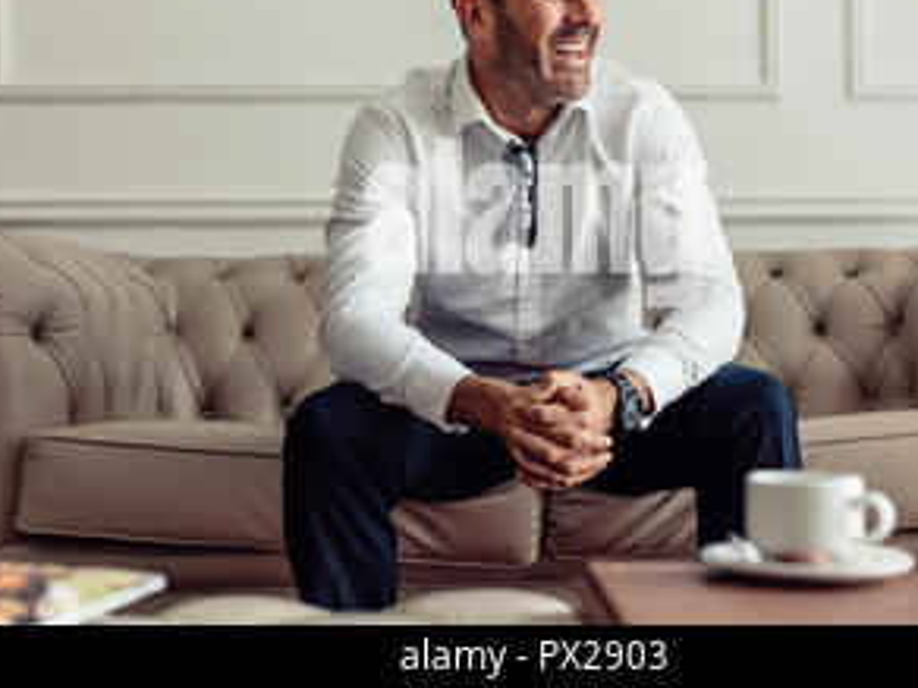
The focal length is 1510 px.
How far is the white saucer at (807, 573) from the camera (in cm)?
96.8
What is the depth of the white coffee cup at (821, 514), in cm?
98.8
